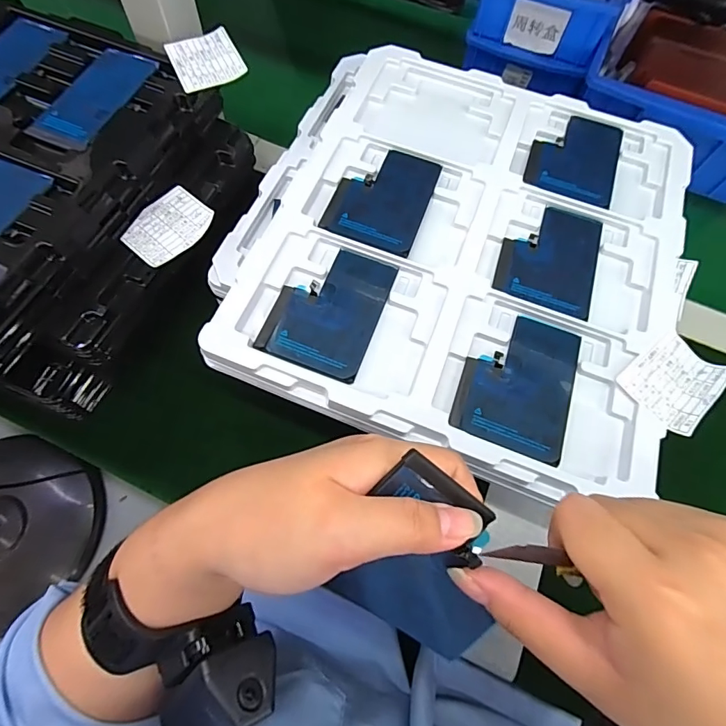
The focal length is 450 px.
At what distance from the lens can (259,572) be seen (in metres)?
0.165

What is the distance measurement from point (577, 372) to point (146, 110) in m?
0.355

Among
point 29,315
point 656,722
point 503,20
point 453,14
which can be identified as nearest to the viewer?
point 656,722

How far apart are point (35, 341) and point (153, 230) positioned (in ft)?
0.345

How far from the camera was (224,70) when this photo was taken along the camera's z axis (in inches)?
12.95

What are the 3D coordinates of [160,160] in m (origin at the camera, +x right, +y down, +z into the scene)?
(-0.150, -0.150, 0.320)

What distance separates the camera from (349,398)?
0.880ft

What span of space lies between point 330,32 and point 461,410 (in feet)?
2.270

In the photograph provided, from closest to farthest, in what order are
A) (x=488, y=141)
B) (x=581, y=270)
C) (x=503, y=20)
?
(x=581, y=270)
(x=488, y=141)
(x=503, y=20)

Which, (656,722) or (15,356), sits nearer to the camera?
(656,722)

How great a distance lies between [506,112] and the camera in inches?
14.36

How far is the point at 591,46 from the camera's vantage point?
1.394ft

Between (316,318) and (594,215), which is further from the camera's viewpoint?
(594,215)

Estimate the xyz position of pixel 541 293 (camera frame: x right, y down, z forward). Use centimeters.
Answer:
(12.3, -4.9, 31.1)

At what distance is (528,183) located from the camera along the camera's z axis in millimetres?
338

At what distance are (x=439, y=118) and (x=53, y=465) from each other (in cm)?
110.3

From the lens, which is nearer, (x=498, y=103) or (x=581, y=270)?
(x=581, y=270)

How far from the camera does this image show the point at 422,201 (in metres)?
0.328

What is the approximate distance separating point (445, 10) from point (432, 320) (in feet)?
1.737

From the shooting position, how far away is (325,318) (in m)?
0.294

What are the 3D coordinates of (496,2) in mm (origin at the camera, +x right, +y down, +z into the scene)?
(132, -357, 421)

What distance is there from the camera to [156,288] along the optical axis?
1.087 ft

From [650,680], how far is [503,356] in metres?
0.173
